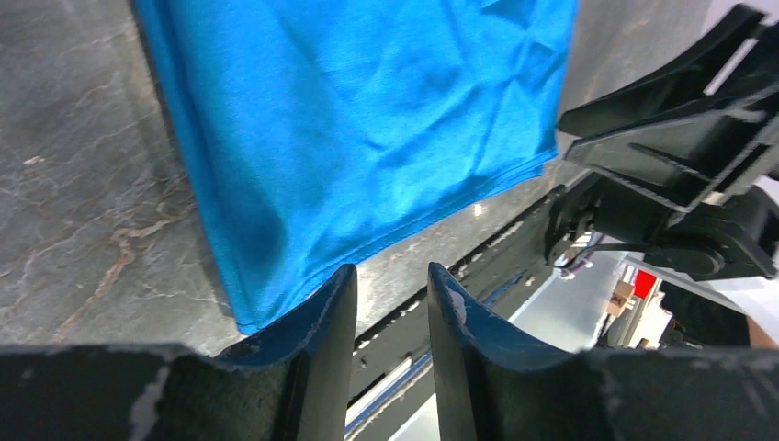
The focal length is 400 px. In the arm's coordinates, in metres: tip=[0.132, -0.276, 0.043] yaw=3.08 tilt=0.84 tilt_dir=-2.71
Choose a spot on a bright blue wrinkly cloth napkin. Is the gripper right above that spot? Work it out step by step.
Bright blue wrinkly cloth napkin: pixel (364, 109)
Going straight down, the gripper lands at: (332, 236)
Offset right in the picture ≈ 0.020 m
Offset up in the picture ≈ 0.051 m
Picture right, in the arm's axes = (cos(yaw), sin(yaw)) = (cos(3.08), sin(3.08)) = (-0.998, 0.062)
Picture up, in the arm's axes = (-sin(yaw), cos(yaw)) = (-0.062, -0.998)
Move = offset right × picture right + offset up × picture up = 0.020 × (-0.998, 0.062) + 0.051 × (-0.062, -0.998) = (-0.023, -0.050) m
Target = tip + move = (0.132, -0.276) + (-0.023, -0.050) = (0.109, -0.326) m
Length of the move = √((-0.023)² + (-0.050)²) = 0.055 m
Lined up (within 0.02 m)? 0.055 ≥ 0.02, so no
